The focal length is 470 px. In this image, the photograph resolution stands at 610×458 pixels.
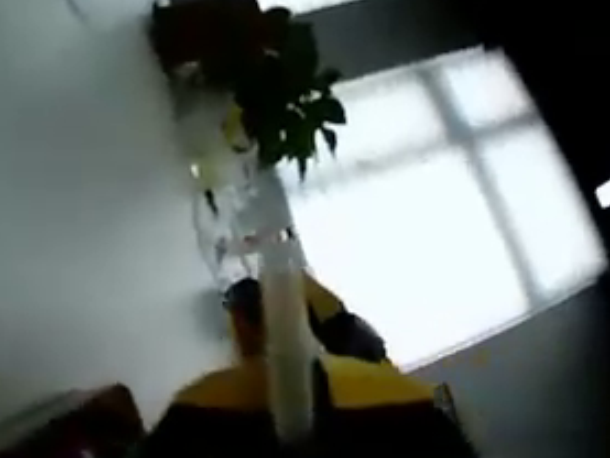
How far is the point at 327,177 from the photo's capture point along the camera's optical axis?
2746 millimetres

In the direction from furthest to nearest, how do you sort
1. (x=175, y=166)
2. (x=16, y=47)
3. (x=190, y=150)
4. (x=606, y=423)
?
(x=606, y=423) → (x=190, y=150) → (x=175, y=166) → (x=16, y=47)

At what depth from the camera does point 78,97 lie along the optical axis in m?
0.386

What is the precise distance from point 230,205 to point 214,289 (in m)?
0.623

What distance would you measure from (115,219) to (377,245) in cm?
230.0

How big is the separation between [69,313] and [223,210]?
0.946m

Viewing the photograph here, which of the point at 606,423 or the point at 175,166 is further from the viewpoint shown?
the point at 606,423

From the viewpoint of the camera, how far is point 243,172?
1067 mm

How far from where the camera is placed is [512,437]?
2319 millimetres

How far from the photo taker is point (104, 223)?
0.386 metres

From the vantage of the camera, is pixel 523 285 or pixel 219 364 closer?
pixel 219 364

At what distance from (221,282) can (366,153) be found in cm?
204.6

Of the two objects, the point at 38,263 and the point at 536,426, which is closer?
the point at 38,263

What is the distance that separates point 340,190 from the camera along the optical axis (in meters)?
2.723

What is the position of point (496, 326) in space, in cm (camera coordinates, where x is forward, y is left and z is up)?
(250.1, -110.7, -60.2)

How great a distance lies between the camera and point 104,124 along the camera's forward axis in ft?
1.481

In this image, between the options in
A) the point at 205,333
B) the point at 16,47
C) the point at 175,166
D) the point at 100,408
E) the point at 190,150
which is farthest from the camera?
the point at 190,150

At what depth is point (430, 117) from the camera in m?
2.817

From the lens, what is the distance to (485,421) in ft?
7.672

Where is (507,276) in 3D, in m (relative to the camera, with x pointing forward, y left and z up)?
(2.569, -1.202, -0.314)

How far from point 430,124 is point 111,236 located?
2683mm

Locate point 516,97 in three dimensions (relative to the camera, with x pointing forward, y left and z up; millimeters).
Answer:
(2833, -1457, 857)

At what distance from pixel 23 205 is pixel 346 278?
240.2 cm
